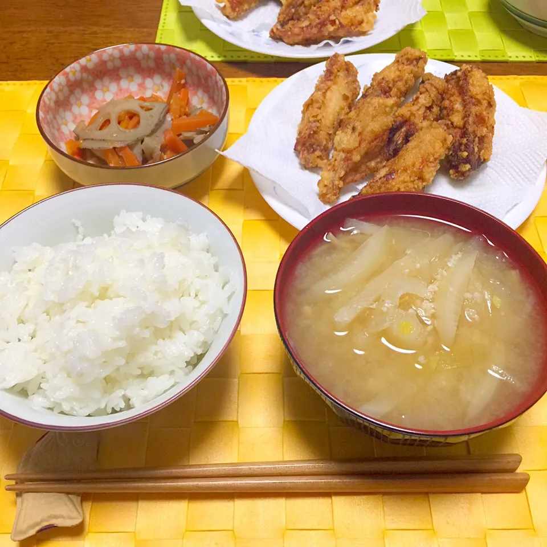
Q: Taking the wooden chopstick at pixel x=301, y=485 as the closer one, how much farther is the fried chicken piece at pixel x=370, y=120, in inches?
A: 3.9
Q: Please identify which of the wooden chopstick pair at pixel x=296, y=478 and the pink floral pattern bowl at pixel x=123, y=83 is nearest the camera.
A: wooden chopstick pair
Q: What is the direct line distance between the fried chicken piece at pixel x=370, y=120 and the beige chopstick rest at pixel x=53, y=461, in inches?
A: 9.6
